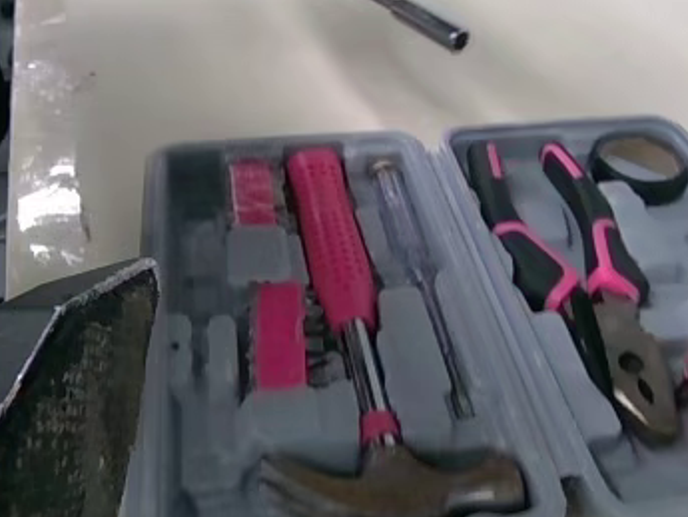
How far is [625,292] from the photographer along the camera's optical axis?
0.278 meters

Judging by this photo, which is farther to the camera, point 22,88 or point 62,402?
point 22,88

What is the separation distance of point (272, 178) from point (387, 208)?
2.04 inches

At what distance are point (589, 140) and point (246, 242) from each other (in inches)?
6.50

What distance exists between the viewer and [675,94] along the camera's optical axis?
1.420 ft

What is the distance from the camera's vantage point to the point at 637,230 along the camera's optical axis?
31.3 cm

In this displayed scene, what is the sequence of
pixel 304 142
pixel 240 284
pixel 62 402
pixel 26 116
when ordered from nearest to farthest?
pixel 62 402
pixel 240 284
pixel 304 142
pixel 26 116

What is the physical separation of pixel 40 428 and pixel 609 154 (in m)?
0.320

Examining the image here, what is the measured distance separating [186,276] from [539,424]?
0.453 ft

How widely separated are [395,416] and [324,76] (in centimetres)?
23.8

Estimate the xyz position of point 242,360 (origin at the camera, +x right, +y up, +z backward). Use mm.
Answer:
(-35, -34, -266)

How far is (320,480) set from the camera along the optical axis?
226mm

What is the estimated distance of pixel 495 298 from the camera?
10.92 inches

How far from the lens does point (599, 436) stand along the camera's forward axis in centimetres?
23.9

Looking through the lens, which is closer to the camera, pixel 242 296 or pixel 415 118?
pixel 242 296

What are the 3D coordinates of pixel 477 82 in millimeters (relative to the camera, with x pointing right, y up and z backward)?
(73, 98, -429)

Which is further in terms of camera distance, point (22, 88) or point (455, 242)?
point (22, 88)

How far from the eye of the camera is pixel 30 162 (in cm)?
37.0

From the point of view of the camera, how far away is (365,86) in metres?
0.421

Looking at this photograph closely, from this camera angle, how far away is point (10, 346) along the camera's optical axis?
0.225ft

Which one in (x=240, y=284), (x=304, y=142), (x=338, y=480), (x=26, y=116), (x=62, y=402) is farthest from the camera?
(x=26, y=116)

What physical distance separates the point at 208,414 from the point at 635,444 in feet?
0.436

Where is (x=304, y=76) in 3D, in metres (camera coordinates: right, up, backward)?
(-0.022, 0.100, -0.426)
